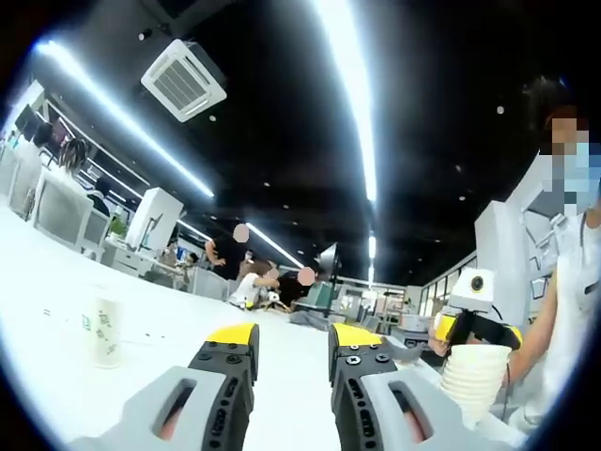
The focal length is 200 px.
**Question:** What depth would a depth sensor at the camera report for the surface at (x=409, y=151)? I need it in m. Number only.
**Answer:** 1.95

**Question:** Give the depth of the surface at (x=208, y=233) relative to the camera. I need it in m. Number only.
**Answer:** 5.89

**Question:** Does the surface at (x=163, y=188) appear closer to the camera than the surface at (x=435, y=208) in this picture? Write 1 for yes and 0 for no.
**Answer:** 0

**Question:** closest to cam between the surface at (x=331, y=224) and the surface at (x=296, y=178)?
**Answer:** surface at (x=296, y=178)

